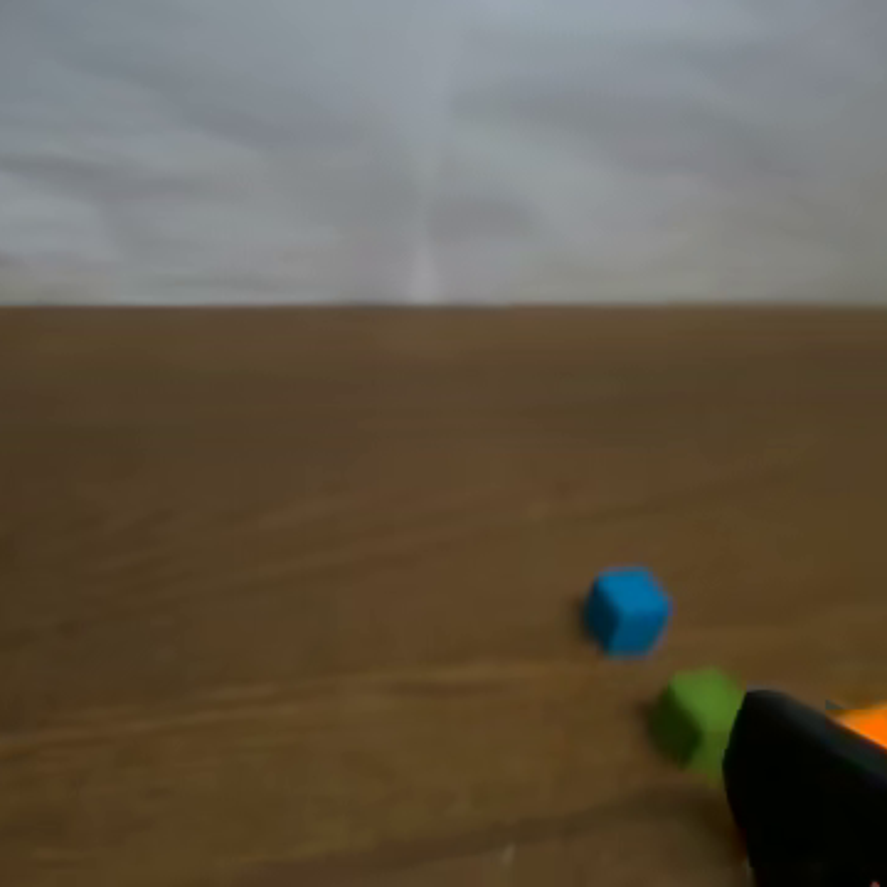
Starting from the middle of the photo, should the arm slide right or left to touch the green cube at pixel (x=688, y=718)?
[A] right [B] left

[A] right

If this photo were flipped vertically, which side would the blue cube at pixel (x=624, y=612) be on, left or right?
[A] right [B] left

[A] right

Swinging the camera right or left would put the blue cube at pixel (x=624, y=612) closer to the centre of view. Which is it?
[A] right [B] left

[A] right

